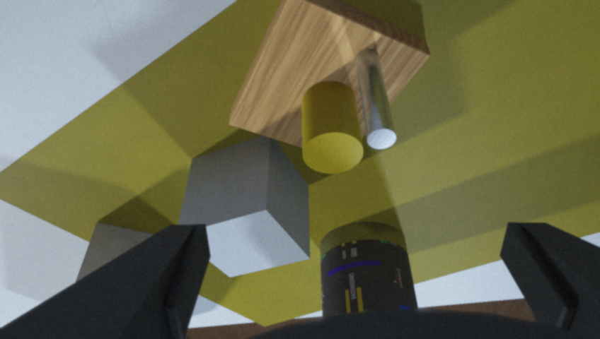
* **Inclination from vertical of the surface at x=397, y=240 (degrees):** 1
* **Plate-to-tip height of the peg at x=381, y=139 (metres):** 0.05
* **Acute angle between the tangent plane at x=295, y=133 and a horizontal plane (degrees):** 0
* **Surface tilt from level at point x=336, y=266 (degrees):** 90
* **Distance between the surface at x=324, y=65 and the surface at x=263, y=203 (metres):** 0.07
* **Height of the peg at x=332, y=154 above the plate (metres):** 0.03
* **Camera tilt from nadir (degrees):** 49
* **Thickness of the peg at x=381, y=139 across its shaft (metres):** 0.01
